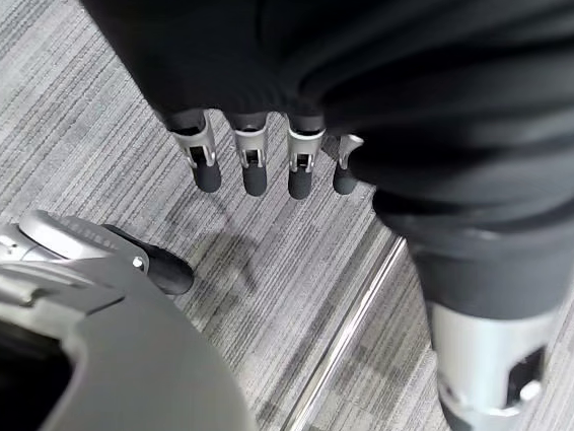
The point at x=477, y=139 closer than 9.2 cm to the lens? Return a boolean.
Answer:
true
Between the point at x=426, y=135 and the point at x=255, y=394, which is nearer the lens? Answer in a sentence.
Answer:
Checking the point at x=255, y=394 against the point at x=426, y=135, the one with less depth is the point at x=426, y=135.
The point at x=294, y=271 to the point at x=200, y=387, how far? Answer in a sentence.
Answer:
In the real scene, the point at x=294, y=271 and the point at x=200, y=387 are separated by 48.8 cm, point to point.
What's the camera depth reading for the point at x=1, y=123? Answer in a sentence.
Answer:
The point at x=1, y=123 lies at roughly 53.4 cm from the camera.
Work out how far the point at x=200, y=387 is from the camera's viewpoint. Answer in a sentence.
Answer:
From the lens, the point at x=200, y=387 is about 16.3 cm away.
Please report the distance between the lens and the point at x=100, y=95. Answer in a sentence.
Answer:
The depth of the point at x=100, y=95 is 56.7 cm.
